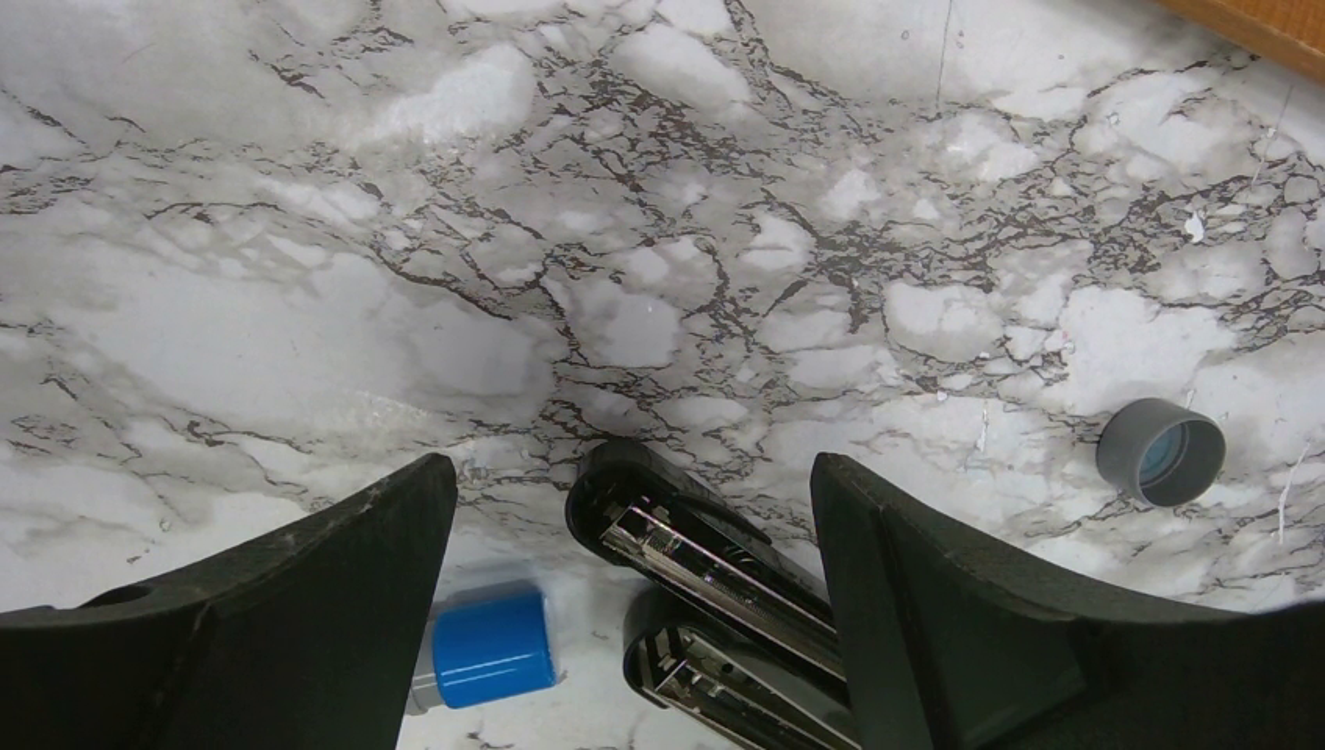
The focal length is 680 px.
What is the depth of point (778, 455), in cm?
20.6
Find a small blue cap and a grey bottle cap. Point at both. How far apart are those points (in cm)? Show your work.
Small blue cap: pixel (489, 633), depth ≈ 18.8 cm
Grey bottle cap: pixel (1161, 449), depth ≈ 22.4 cm
Difference across the image ≈ 22.0 cm
Depth difference = 22.4 − 18.8 = 3.6 cm
Distance = √(difference across the image² + depth difference²) = √(22.0² + 3.6²) = 22.3 cm
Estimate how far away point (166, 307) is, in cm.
16.8
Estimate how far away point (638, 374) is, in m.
0.192
